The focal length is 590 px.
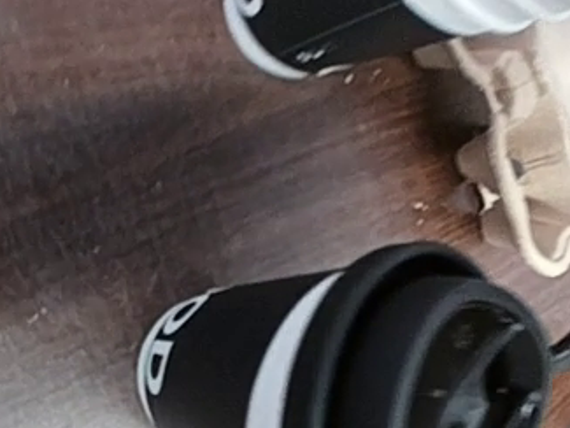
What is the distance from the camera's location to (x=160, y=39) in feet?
0.75

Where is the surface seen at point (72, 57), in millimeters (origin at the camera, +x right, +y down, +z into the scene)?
(-77, -61, 207)

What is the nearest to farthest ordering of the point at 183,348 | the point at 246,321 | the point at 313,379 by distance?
the point at 313,379 < the point at 246,321 < the point at 183,348

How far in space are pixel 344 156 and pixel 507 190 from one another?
8.6cm

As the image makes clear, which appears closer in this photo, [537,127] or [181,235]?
[181,235]

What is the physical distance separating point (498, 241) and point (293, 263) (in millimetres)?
143

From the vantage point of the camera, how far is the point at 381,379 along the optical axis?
11.2 centimetres

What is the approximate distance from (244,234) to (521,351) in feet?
0.43

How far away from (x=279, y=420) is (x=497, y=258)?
26.9 centimetres

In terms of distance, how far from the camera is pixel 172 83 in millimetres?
230

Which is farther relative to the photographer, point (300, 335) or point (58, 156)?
point (58, 156)

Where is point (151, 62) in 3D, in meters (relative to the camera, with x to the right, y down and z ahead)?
(-0.051, -0.061, 0.226)

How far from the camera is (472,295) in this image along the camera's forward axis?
12.6 cm

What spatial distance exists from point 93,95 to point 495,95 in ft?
0.67

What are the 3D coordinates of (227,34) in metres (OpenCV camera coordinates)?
(-0.024, -0.078, 0.249)

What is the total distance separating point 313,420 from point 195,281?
12.4 cm

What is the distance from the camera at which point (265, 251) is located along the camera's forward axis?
248mm

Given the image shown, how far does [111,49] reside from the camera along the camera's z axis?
216 millimetres

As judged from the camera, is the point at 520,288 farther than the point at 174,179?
Yes

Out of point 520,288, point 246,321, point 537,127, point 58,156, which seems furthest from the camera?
point 520,288

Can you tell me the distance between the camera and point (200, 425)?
151 millimetres

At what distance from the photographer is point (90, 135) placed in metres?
0.21

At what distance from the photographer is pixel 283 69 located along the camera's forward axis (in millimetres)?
253
